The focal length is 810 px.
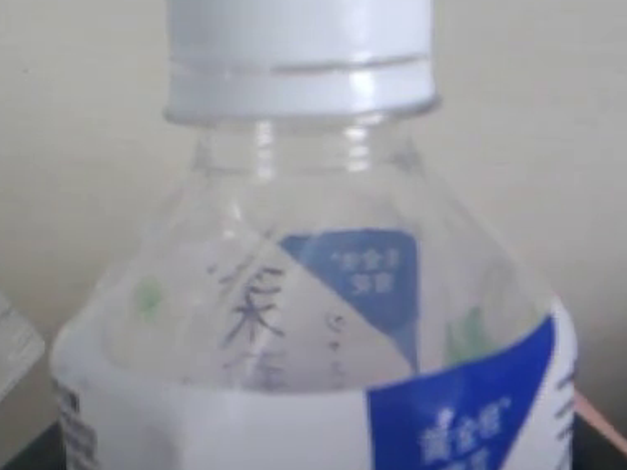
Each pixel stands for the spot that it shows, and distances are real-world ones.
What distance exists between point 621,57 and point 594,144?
0.026m

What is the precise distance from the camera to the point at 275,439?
0.232 feet

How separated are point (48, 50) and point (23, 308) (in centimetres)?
7.0

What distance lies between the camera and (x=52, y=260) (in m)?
0.224

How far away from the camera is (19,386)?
0.227m

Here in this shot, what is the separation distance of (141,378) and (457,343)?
0.100 feet

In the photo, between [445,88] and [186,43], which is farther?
[445,88]

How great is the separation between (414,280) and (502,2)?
166 mm

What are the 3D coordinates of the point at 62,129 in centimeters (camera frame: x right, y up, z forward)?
(-6.7, 2.8, 22.0)

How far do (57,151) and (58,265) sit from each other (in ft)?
0.102

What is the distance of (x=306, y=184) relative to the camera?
0.088m

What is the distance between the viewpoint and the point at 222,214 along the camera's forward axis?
9.0 cm

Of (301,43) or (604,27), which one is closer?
(301,43)

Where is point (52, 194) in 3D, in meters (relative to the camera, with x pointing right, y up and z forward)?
(-0.071, 0.011, 0.222)

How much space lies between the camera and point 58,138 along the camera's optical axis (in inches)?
8.66

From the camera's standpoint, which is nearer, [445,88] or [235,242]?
[235,242]

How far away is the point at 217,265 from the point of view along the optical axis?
3.38 inches

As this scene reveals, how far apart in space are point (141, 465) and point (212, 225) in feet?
0.088

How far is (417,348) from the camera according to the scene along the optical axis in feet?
0.254

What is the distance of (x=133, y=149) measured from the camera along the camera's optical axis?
223 mm

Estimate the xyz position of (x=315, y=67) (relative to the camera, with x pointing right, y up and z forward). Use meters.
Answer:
(0.000, 0.017, 0.082)
